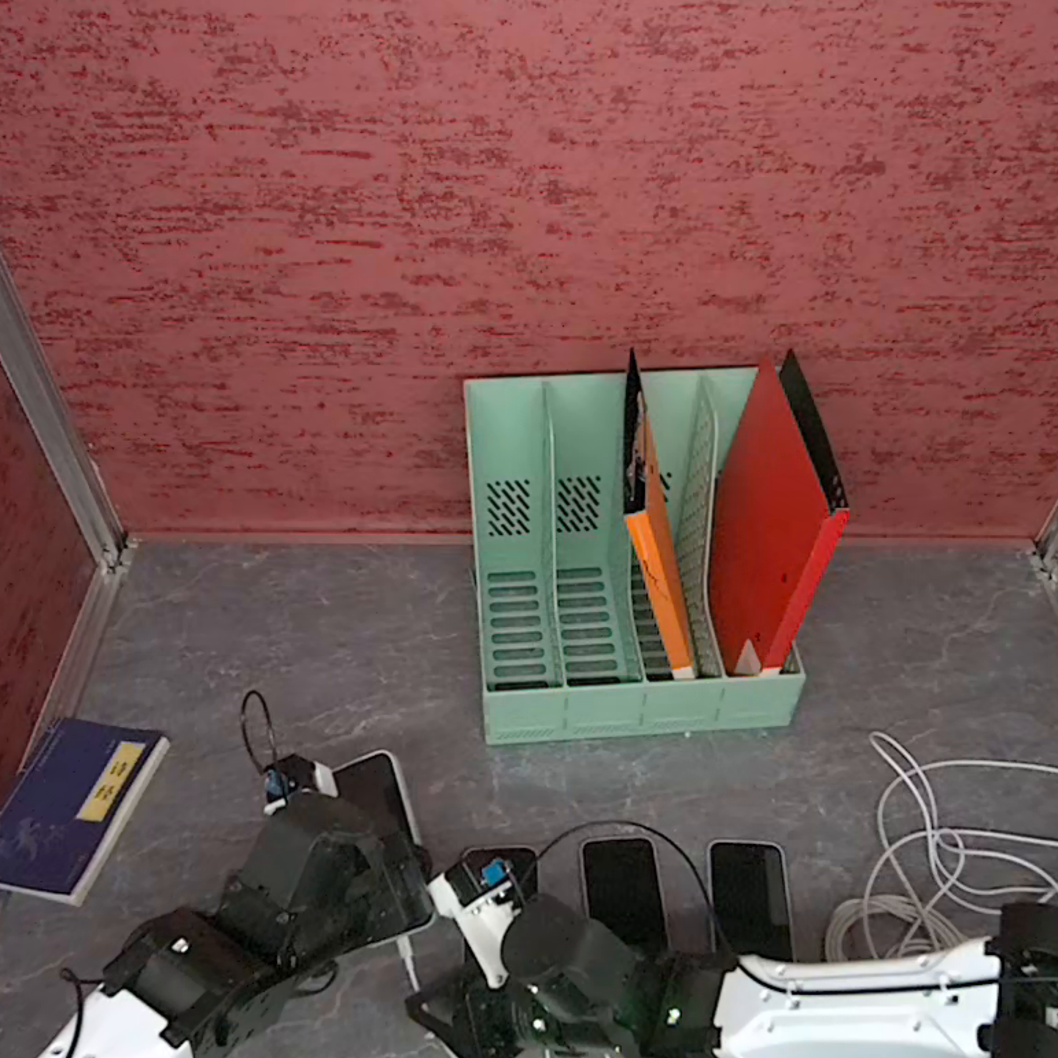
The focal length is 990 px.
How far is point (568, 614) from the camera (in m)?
1.163
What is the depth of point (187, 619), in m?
1.156
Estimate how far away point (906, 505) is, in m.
1.229
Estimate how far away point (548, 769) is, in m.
1.032
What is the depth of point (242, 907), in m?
0.598
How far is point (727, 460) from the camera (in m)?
1.084
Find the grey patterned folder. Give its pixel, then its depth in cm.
(703, 435), 104.9 cm
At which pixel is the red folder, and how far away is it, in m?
(771, 572), 0.925 m
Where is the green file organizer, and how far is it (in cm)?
(572, 648), 112.8 cm
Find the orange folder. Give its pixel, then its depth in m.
(644, 509), 0.829 m
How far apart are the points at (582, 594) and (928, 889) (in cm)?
49.2
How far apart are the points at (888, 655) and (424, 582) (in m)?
0.546
